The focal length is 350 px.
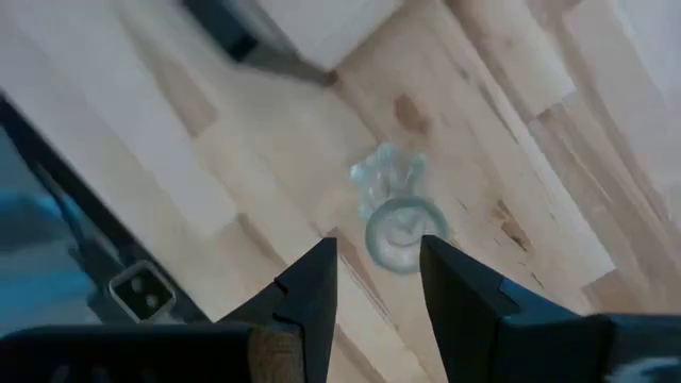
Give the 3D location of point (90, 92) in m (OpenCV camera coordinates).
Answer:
(-0.207, -0.081, 0.277)

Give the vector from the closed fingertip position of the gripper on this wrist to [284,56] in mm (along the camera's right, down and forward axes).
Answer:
(-32, -66, 12)

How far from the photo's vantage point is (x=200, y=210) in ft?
0.965

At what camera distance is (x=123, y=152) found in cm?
28.7

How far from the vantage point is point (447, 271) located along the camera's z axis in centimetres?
8.1

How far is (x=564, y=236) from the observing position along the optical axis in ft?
0.913

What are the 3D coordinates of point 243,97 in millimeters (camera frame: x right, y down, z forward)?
(-81, -74, 270)

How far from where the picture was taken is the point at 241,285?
30.7 cm

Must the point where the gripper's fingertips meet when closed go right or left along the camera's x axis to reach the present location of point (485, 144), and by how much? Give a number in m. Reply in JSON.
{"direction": "right", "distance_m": 0.096}

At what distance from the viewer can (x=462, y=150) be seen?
0.882 ft

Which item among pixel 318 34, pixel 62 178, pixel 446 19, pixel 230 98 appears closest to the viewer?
pixel 318 34

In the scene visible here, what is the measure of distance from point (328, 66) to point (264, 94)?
0.240 feet

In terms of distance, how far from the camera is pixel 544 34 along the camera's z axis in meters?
0.247

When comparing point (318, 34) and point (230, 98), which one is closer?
point (318, 34)

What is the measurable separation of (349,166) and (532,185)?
144 millimetres

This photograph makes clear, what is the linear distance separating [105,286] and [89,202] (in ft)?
0.263

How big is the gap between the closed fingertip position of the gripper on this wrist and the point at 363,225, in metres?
0.179

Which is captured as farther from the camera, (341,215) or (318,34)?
(341,215)

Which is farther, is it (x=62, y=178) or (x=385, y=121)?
(x=62, y=178)

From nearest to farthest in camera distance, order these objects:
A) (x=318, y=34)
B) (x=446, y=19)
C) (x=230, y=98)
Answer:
(x=318, y=34) → (x=446, y=19) → (x=230, y=98)

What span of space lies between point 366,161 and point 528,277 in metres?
0.166

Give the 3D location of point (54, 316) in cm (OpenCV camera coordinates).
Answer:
(-21.6, 9.2, 25.4)

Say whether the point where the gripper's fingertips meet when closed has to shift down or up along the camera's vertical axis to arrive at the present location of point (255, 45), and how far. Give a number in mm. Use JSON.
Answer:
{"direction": "up", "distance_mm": 57}

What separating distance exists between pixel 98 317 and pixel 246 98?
20.1 cm

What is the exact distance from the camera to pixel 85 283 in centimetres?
26.5

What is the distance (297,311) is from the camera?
6.2 cm

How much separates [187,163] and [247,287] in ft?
0.390
